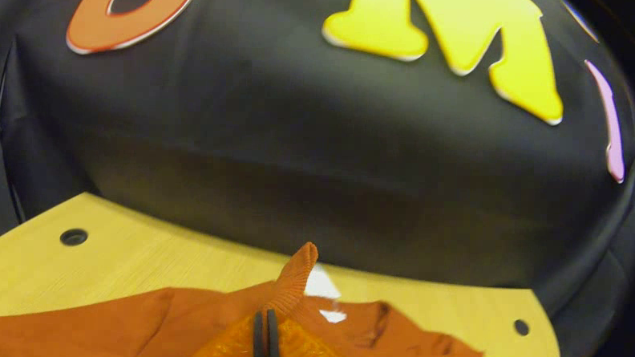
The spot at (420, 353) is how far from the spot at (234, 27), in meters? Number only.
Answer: 0.563
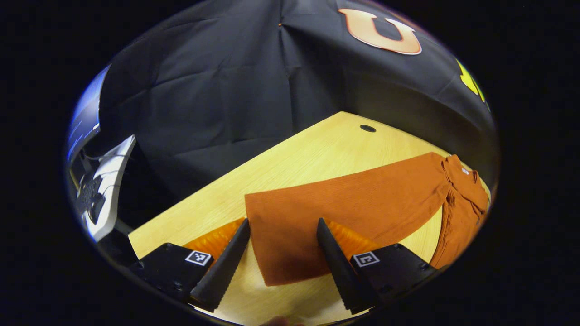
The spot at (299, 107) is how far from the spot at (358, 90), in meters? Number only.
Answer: 0.267
